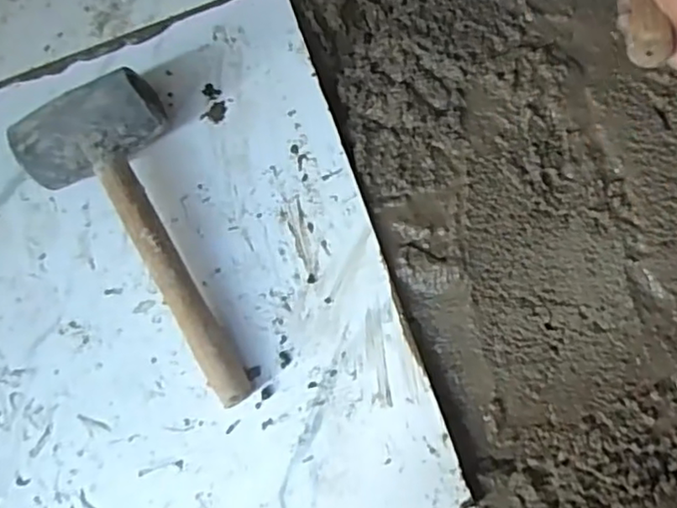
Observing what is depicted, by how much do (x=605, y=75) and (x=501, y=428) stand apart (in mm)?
320

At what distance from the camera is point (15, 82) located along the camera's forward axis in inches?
25.37

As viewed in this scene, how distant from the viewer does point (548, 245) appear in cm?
50.9

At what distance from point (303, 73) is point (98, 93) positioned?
0.172 meters

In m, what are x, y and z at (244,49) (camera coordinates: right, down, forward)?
(-0.089, -0.200, 0.593)

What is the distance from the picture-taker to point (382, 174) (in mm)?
548

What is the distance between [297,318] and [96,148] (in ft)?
0.719

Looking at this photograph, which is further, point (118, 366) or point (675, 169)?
point (118, 366)

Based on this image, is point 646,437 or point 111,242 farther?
point 111,242

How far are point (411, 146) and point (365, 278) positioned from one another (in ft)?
0.409

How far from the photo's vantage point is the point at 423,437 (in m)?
0.500

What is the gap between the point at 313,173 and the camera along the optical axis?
0.555 m

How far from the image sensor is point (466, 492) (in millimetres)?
488

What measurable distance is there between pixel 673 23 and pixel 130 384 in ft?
1.690

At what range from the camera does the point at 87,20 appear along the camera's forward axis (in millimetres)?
627

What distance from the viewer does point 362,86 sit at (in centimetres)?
56.3

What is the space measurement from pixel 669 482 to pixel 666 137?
0.280 meters

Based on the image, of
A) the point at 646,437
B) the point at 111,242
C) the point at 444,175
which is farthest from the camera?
the point at 111,242

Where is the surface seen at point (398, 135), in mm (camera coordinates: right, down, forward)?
(56, -110, 550)

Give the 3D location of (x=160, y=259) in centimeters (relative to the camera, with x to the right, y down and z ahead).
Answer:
(-13.9, 0.0, 53.5)

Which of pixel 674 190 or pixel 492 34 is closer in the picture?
pixel 674 190

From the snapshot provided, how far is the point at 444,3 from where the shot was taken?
555mm

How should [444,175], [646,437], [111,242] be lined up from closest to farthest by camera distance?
[646,437] → [444,175] → [111,242]
